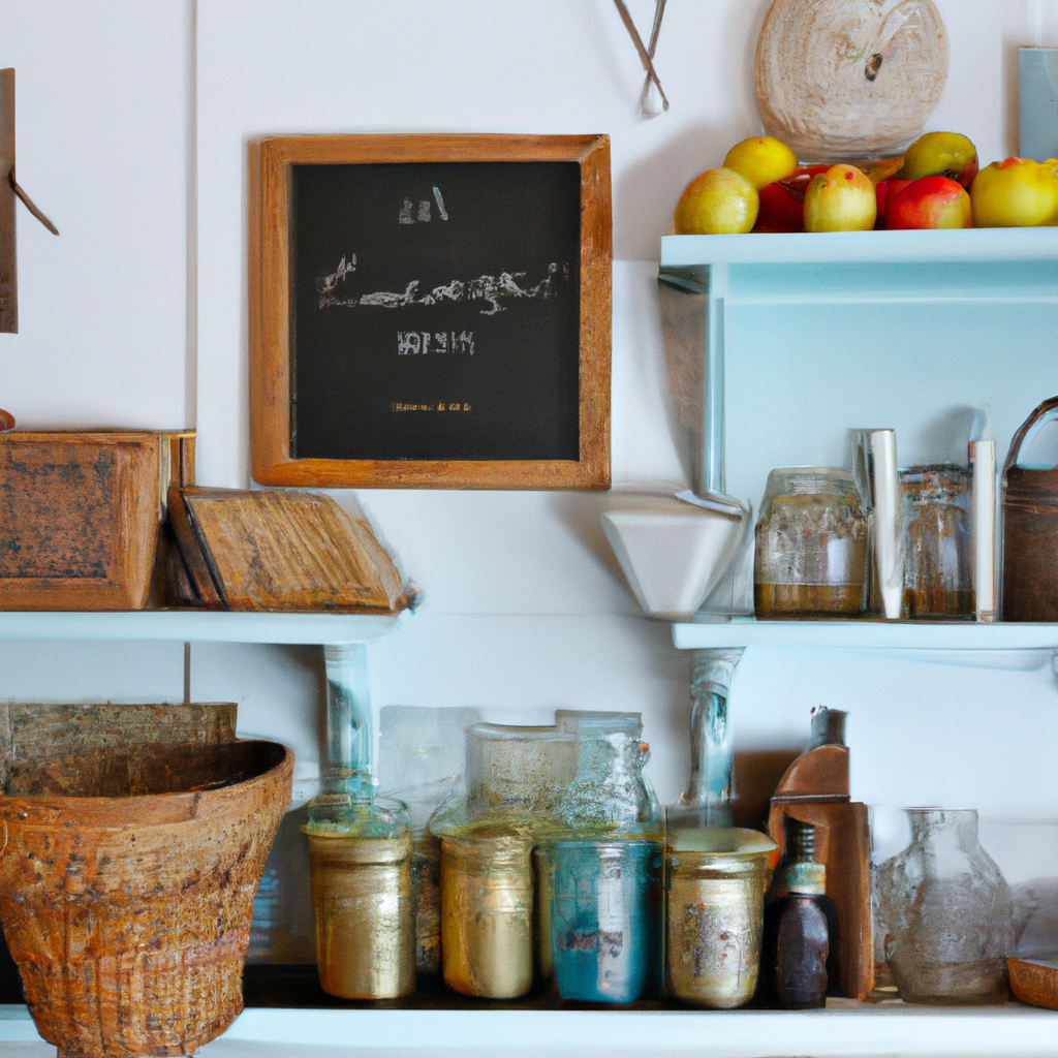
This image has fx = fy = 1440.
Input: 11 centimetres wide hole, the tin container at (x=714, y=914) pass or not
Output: yes
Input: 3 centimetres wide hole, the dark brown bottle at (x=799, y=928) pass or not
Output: no
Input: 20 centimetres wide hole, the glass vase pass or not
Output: yes
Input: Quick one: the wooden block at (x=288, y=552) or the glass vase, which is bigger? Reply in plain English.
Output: The wooden block is bigger in reality.
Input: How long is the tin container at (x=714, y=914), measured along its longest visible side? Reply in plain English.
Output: That's around 13.0 centimetres.
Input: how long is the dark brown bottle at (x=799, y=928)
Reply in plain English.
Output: Estimated 13.8 centimetres.
